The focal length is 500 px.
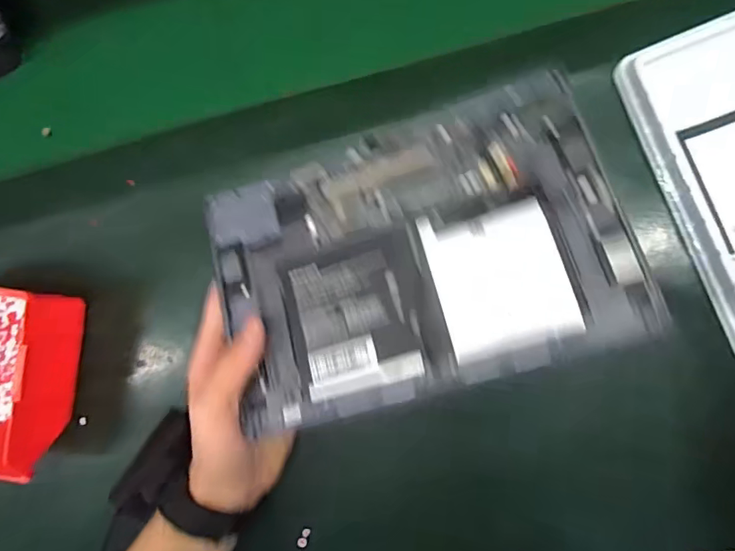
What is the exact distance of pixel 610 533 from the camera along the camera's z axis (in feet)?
1.14

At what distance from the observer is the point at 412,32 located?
522 millimetres

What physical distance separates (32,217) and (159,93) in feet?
0.49

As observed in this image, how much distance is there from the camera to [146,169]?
40.3 cm

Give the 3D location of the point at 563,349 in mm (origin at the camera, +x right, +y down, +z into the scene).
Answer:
(108, 40, 275)

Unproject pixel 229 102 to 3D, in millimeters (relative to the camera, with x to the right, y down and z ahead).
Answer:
(-129, -164, 471)

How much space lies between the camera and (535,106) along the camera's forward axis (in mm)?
306

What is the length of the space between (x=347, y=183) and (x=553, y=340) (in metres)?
0.16

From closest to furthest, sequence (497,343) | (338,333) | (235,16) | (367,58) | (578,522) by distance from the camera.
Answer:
(497,343)
(338,333)
(578,522)
(235,16)
(367,58)

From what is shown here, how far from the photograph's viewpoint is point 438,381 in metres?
0.29

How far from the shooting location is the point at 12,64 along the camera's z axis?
0.42 metres

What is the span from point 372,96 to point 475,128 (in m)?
0.10

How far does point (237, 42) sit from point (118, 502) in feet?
1.28

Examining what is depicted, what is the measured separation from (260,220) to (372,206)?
8.0 cm

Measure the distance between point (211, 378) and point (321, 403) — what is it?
0.07 metres

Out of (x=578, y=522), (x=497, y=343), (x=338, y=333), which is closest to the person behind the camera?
(x=497, y=343)

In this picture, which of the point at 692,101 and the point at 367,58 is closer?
the point at 692,101

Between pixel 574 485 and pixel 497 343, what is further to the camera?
pixel 574 485

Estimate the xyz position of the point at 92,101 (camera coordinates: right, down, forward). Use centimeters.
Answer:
(-23.3, -14.9, 42.9)

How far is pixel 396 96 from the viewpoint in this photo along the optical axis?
36.9cm

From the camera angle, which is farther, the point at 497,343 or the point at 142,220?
the point at 142,220

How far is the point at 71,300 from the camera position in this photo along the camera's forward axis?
1.232 feet

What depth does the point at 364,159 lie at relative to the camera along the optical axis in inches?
13.17
